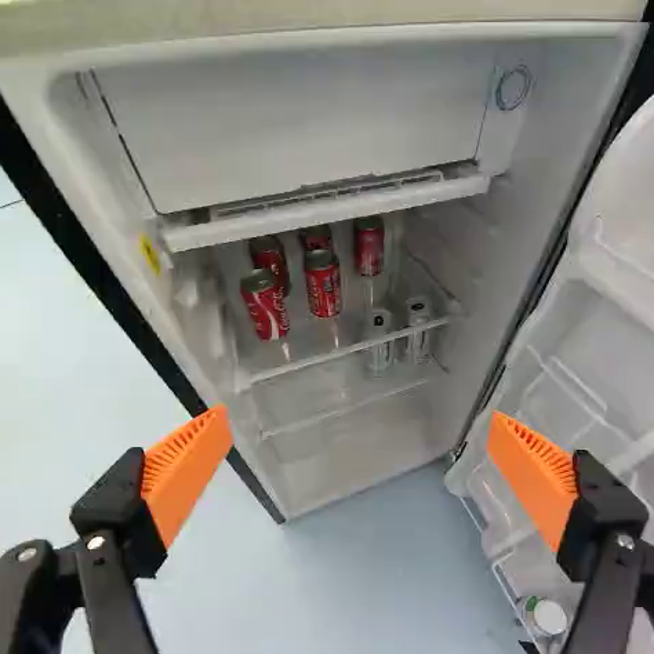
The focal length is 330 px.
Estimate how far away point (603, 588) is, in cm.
9.0
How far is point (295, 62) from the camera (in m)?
0.25
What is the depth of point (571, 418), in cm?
35.4
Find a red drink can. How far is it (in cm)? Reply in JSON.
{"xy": [262, 295], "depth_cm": 47.2}
